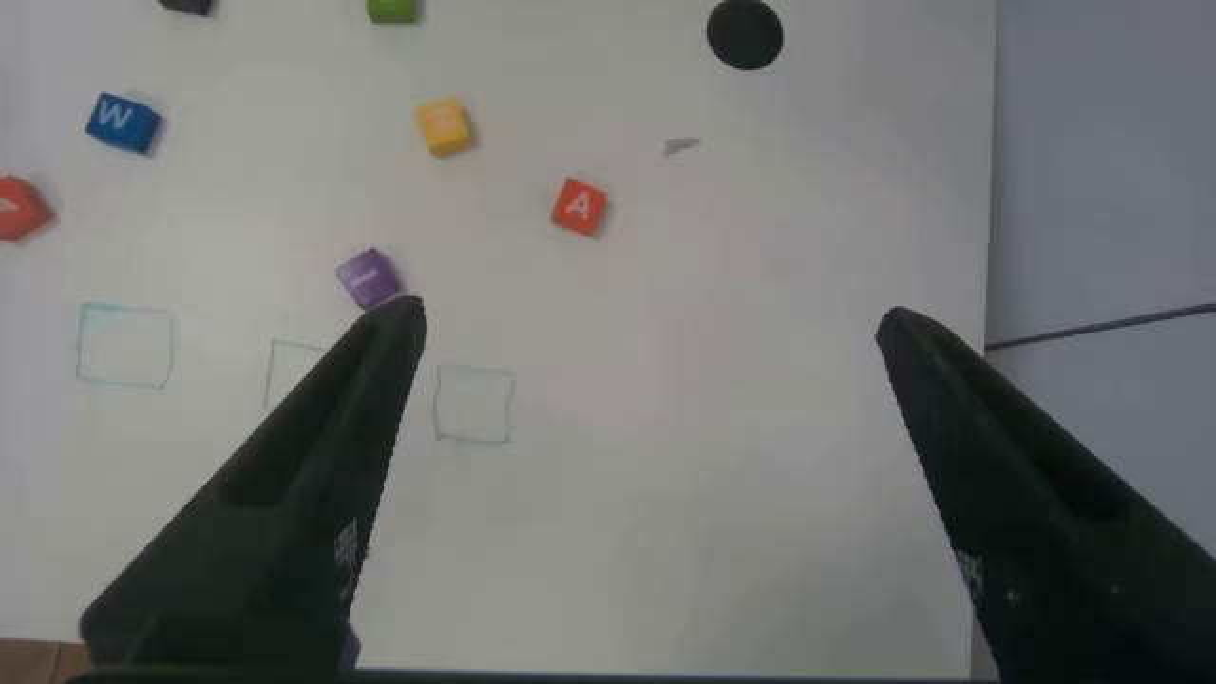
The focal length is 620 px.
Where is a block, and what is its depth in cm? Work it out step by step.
Position in the image: (124, 122)
Edges: (115, 146), (131, 101)
Size in pixels = √((131 − 115)² + (146 − 101)²) = 48 px
Real size ≈ 3.1 cm
Distance from the camera = focal length × real size / size in pixels = 620 × 3.1 / 48 = 40.0 cm
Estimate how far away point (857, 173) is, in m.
0.459
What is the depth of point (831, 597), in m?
0.423
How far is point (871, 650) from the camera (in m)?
0.421
